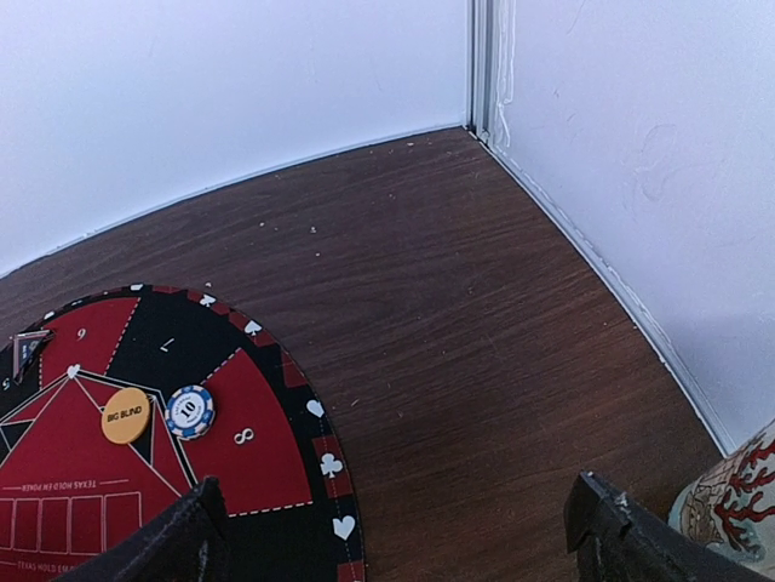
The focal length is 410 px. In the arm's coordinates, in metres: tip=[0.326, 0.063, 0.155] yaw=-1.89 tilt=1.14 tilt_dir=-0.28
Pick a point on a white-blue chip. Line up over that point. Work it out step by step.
White-blue chip: at (189, 415)
Spot straight below the gripper: (424, 552)
Error right in the image ~ -0.160 m
Error up in the image ~ 0.083 m
Image right, in the arm's axes = (cos(yaw), sin(yaw)) = (cos(-1.89), sin(-1.89)) = (-0.314, -0.949)
Image up, in the arm's axes = (-sin(yaw), cos(yaw)) = (0.949, -0.314)
Move = error right * image right + error up * image up = -0.160 * (-0.314, -0.949) + 0.083 * (0.949, -0.314) = (0.129, 0.126) m
Target = tip + move = (0.326, 0.063) + (0.129, 0.126) = (0.455, 0.189) m
Length of the move = sqrt(0.129**2 + 0.126**2) = 0.180 m
Lined up to begin with (within 0.02 m)? 0.180 >= 0.02, so no
